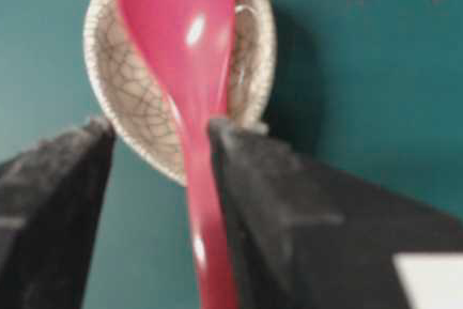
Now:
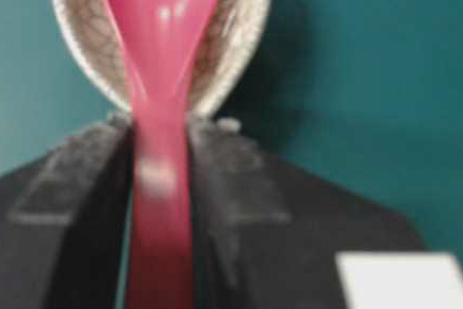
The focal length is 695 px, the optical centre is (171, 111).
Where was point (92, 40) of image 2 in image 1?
[126, 104]
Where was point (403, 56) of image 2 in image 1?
[406, 81]
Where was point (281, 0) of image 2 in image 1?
[291, 39]
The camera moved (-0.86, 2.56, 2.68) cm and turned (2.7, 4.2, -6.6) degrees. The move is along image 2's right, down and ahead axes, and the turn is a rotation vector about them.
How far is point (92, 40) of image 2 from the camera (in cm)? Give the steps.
In image 1: (126, 104)
Lens distortion: small
With the camera's turn undone = (126, 104) rotated by (-2.7, -4.2, 6.6) degrees = (74, 129)
Shift in y = 129 - 40 = 89 px
Pixels from centre = 129 - 111 = 18 px
Depth = (focal length · move down - pixels from centre · move ahead) / shift = (695 · 2.56 - 18 · 2.68) / 89 = (1779.2 - 48.24) / 89 = 1730.96 / 89 = 19.4 cm
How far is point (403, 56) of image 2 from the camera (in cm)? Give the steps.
In image 1: (406, 81)
Lens distortion: small
With the camera's turn undone = (406, 81) rotated by (-2.7, -4.2, 6.6) degrees = (351, 138)
Shift in y = 138 - 56 = 82 px
Pixels from centre = 138 - 111 = 27 px
Depth = (focal length · move down - pixels from centre · move ahead) / shift = (695 · 2.56 - 27 · 2.68) / 82 = (1779.2 - 72.36) / 82 = 1706.84 / 82 = 20.8 cm
